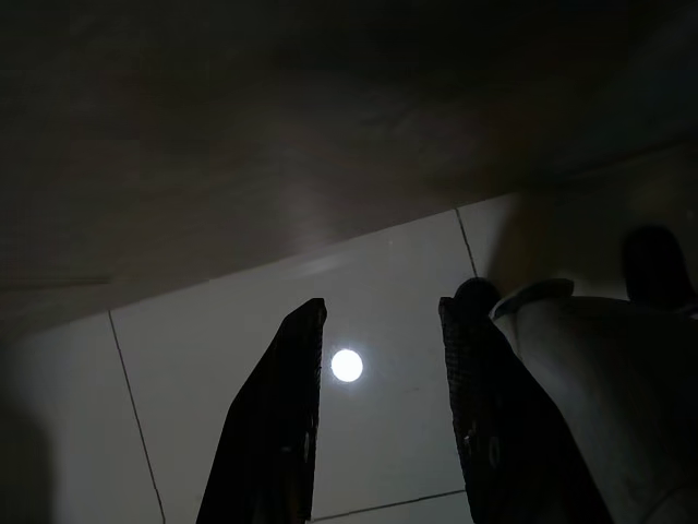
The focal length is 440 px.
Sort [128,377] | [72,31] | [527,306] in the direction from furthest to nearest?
[128,377] → [527,306] → [72,31]

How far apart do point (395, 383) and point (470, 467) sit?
0.588 m

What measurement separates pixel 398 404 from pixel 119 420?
47.0cm

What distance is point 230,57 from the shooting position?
0.078 meters

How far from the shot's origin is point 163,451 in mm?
714

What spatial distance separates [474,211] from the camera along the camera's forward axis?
62.3 centimetres

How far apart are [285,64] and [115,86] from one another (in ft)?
0.106

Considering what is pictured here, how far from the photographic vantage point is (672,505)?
0.119 metres

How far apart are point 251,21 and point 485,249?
1.947 ft

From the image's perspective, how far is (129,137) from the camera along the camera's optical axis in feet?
0.335

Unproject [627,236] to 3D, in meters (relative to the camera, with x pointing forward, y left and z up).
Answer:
(0.591, -0.382, 0.039)

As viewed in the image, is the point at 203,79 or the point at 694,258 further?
the point at 694,258

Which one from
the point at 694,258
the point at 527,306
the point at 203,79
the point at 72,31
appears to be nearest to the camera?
the point at 72,31

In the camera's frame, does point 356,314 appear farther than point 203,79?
Yes

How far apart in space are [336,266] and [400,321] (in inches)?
4.94

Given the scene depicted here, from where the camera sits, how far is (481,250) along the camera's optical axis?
625mm

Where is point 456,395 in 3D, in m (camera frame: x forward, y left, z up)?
(0.090, -0.022, -0.027)

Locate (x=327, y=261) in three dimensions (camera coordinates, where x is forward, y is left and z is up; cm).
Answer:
(64.9, 3.4, 0.5)

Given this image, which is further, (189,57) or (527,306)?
(527,306)

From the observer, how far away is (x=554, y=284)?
296 millimetres

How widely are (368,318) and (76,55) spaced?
596mm

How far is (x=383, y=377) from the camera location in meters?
0.652

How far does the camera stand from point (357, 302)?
0.649 metres
